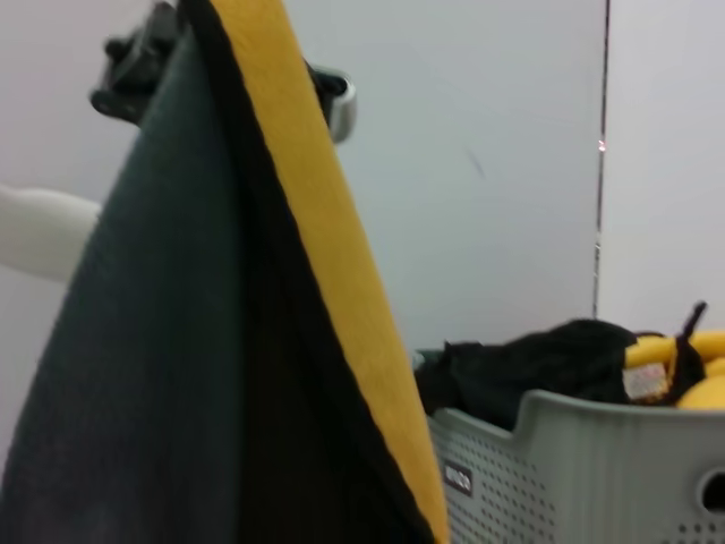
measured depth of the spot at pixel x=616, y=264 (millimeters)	838
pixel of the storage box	x=589, y=475
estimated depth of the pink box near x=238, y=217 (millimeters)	No pink box in this image.
